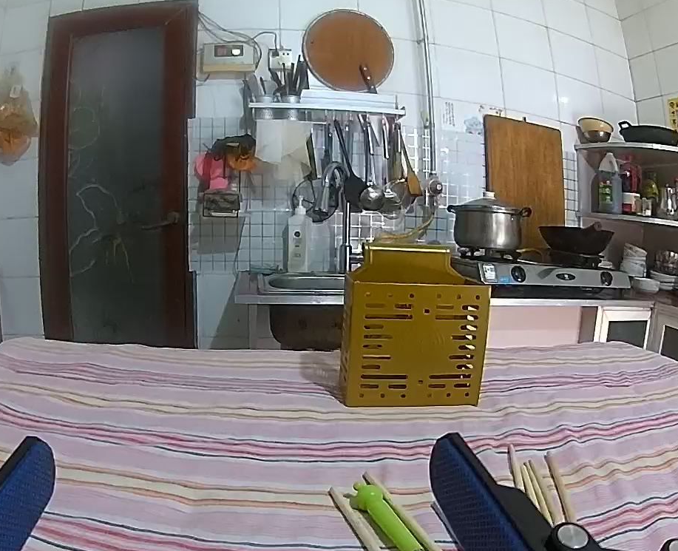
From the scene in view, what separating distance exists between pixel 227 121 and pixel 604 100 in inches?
75.42

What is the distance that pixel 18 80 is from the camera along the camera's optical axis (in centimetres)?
143.2

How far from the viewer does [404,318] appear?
0.464 m

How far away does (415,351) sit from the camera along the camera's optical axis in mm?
469

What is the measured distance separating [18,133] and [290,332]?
1.355m

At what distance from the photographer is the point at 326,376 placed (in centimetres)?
54.0

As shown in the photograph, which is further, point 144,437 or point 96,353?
point 96,353

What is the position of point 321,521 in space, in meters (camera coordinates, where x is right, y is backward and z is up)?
(-0.005, -0.261, -0.155)

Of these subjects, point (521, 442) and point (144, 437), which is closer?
point (144, 437)

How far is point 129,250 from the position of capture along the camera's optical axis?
1655 millimetres

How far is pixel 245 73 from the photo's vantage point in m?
1.629

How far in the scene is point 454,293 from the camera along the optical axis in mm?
467

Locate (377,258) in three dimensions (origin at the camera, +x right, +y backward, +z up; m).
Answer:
(0.045, -0.530, 0.020)

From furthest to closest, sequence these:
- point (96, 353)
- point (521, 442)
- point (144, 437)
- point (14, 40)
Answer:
point (14, 40) > point (96, 353) > point (521, 442) > point (144, 437)

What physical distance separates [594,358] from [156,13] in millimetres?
1877

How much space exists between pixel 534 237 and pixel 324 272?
3.200ft

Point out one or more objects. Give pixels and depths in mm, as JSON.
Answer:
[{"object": "green-handled utensil", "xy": [392, 521], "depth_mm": 252}, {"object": "gold perforated utensil holder", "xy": [415, 339], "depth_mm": 468}, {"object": "dark door", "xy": [122, 197], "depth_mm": 1629}, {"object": "striped tablecloth", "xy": [166, 434], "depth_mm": 354}]

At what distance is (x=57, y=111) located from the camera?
1.521m
